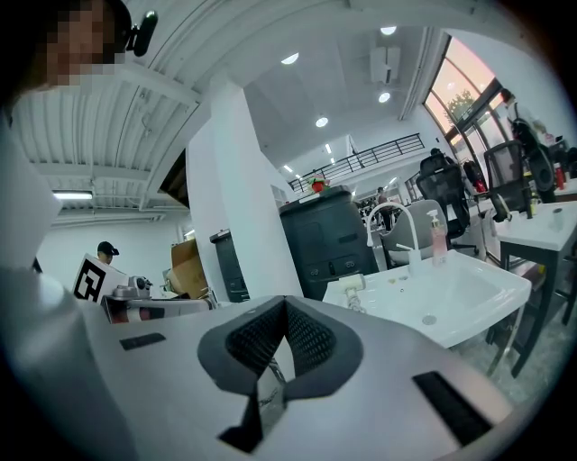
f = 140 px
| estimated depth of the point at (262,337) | 7 cm |
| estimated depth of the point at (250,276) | 71 cm |
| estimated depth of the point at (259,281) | 69 cm |
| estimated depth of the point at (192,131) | 128 cm |
